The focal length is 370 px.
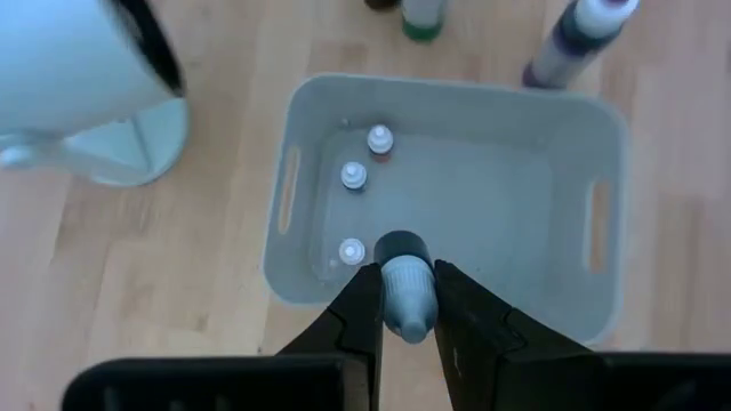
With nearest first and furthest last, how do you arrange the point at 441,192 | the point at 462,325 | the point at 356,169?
1. the point at 462,325
2. the point at 356,169
3. the point at 441,192

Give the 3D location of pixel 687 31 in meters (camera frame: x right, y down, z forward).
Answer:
(0.245, -0.137, 0.282)

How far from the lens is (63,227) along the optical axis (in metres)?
0.299

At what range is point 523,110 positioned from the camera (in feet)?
0.735

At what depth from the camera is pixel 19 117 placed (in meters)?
0.176

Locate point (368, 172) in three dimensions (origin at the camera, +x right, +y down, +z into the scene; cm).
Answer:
(0.0, -2.8, 28.6)

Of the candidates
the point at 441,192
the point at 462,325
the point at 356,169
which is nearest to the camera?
the point at 462,325

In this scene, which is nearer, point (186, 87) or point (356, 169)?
point (356, 169)

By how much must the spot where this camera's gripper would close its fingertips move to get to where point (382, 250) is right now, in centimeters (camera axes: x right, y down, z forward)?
(-0.6, -0.7, 0.1)

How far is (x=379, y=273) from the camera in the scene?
97mm

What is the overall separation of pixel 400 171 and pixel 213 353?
19.8cm

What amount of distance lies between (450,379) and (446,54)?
10.59 inches

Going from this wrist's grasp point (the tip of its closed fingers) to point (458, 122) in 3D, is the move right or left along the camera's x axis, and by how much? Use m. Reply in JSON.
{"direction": "right", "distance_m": 0.052}

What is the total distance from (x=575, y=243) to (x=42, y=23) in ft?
0.993

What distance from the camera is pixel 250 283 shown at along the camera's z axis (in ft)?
0.928

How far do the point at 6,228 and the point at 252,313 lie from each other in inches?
8.72

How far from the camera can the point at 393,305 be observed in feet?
0.296

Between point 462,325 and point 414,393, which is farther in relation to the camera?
point 414,393

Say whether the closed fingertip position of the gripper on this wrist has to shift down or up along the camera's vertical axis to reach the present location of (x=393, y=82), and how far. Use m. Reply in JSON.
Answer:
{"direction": "up", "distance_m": 0.094}

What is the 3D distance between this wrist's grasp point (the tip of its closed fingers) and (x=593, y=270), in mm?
162

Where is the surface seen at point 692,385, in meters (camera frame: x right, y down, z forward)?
(0.031, 0.017, 0.035)

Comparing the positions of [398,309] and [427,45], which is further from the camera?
[427,45]

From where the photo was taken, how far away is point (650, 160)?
0.900 feet

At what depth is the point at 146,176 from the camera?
29.1 centimetres

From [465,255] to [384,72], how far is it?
0.515ft

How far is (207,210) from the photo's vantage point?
292 mm

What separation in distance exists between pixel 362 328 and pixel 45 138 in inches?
8.58
